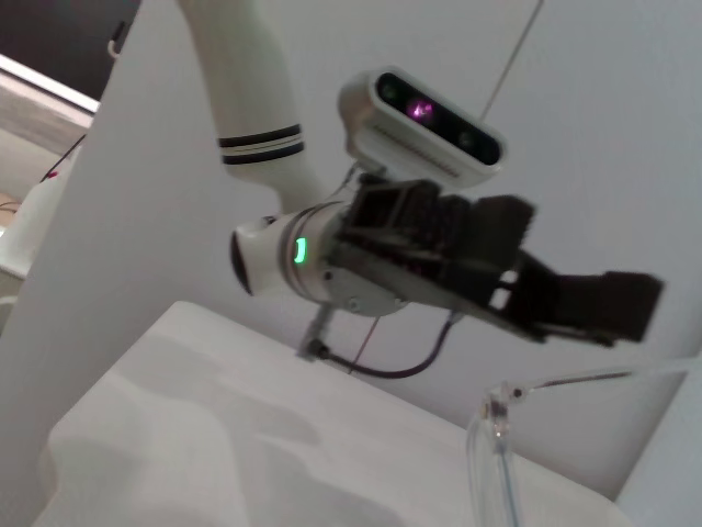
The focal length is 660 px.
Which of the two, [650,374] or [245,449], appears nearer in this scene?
[245,449]

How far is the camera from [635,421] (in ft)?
2.541

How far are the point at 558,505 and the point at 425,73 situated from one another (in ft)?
1.516

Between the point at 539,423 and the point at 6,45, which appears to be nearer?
the point at 539,423

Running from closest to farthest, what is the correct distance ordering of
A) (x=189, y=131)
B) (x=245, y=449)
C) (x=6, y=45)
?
(x=245, y=449) → (x=189, y=131) → (x=6, y=45)

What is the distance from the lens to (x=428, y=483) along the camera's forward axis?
569 mm

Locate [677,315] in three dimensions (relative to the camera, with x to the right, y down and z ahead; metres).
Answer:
(0.359, 0.056, 0.755)

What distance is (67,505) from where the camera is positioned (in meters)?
0.321

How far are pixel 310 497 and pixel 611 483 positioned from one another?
487 millimetres

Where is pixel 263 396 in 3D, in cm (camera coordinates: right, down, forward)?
(-8.0, 11.1, 56.2)

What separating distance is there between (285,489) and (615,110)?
0.520 meters

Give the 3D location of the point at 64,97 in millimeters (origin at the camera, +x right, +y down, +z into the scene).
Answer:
(-1452, -832, 3313)

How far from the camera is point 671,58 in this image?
0.698 meters

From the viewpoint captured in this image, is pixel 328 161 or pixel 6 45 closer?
pixel 328 161

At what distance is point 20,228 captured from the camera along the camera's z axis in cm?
163.9

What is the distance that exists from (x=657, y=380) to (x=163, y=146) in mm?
603

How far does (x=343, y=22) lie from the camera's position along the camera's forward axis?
670mm

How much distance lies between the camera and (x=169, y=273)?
27.82 inches

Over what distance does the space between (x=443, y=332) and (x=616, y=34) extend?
0.359 m

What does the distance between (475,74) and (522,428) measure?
1.317 ft

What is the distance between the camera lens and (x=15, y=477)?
740mm

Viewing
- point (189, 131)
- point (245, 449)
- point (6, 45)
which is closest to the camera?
point (245, 449)

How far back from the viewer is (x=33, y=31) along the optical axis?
10.585 feet
